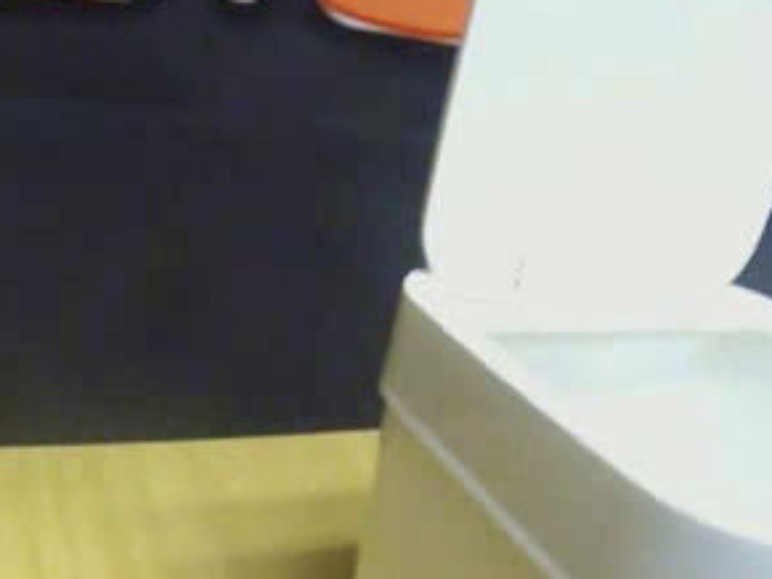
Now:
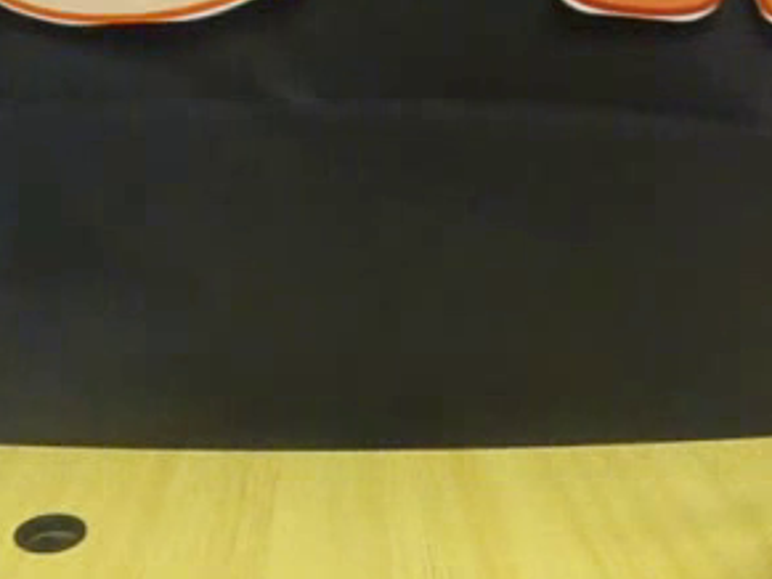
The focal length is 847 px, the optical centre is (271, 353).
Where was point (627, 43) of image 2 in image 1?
[62, 24]
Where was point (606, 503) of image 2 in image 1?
[54, 510]
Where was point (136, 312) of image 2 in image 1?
out of view
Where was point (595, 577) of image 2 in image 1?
out of view
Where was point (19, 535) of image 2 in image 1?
out of view
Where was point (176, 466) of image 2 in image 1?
out of view
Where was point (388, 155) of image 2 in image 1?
out of view
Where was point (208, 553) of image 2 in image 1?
out of view
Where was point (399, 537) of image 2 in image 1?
out of view
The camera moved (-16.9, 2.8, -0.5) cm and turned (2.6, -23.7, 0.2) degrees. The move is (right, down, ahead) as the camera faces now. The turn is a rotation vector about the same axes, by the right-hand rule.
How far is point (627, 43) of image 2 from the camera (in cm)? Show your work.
Same point in image 1: (62, 24)
Lens distortion: too large to triangulate
Estimated depth ≈ 49.7 cm
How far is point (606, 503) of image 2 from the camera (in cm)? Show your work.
Same point in image 1: (54, 510)
Lens distortion: too large to triangulate
Estimated depth ≈ 63.1 cm
